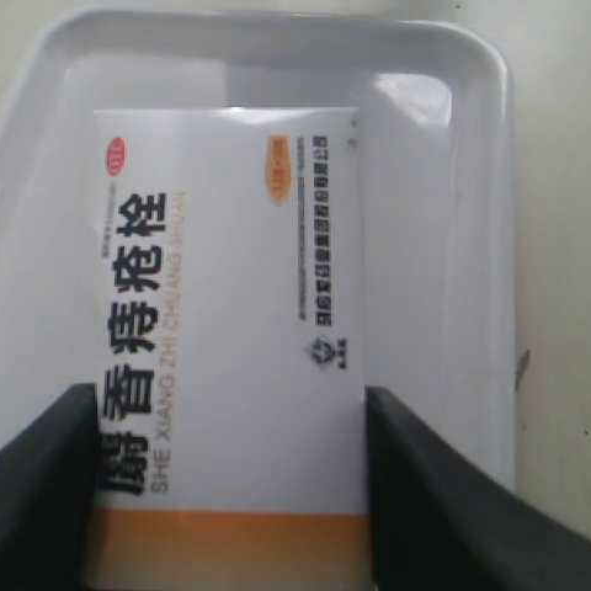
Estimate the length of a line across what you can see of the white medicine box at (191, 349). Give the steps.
Real span ≈ 4.8 cm
Edge pixels: (99, 349), (362, 349)
Apparent span = 362 - 99 = 263 px
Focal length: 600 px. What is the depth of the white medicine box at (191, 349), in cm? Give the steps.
Distance from the camera = focal length * real span / apparent span = 600 * 4.8 / 263 = 11.0 cm
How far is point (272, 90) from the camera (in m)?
0.251
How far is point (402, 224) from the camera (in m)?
0.214
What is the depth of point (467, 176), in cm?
21.7
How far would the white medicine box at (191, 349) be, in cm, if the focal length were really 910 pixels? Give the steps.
Distance from the camera = focal length * real span / apparent span = 910 * 4.8 / 263 = 16.6 cm
